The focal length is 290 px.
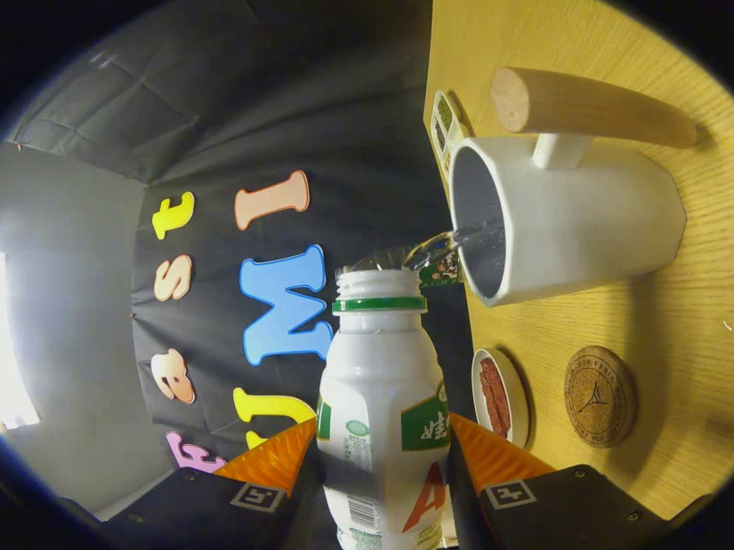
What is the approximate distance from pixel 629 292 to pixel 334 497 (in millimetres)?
213

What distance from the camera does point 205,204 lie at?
1.020 m

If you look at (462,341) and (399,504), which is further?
(462,341)

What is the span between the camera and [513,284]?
92mm

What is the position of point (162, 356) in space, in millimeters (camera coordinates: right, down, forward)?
(-844, 351, 929)

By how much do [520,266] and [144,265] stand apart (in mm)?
1456

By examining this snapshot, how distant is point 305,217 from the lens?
917 mm

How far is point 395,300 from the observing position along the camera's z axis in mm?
104

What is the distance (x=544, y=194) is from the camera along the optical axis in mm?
81

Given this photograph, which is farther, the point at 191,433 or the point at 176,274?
the point at 176,274

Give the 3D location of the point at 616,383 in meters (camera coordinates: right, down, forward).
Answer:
(0.169, 0.081, 0.130)

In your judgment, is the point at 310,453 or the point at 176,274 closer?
the point at 310,453

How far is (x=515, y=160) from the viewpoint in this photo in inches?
3.35

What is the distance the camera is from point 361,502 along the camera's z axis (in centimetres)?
8.4

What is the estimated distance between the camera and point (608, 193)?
7.8 cm

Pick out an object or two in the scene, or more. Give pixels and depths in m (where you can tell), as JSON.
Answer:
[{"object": "bottle", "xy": [381, 431], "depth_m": 0.088}, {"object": "table", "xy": [719, 325]}, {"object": "cup", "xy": [585, 226], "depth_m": 0.081}]

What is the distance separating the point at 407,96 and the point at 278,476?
1.164 m

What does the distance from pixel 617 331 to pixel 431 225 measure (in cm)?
71.4
